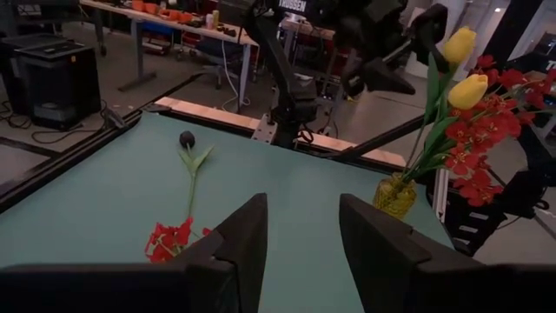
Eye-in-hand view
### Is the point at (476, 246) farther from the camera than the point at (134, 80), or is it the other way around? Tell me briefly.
The point at (134, 80) is the more distant one.

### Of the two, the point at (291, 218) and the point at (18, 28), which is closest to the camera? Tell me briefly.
The point at (291, 218), I think.

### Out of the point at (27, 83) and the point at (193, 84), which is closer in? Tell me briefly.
The point at (27, 83) is closer to the camera.

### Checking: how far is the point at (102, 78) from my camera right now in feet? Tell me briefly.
About 10.5 ft from the camera.

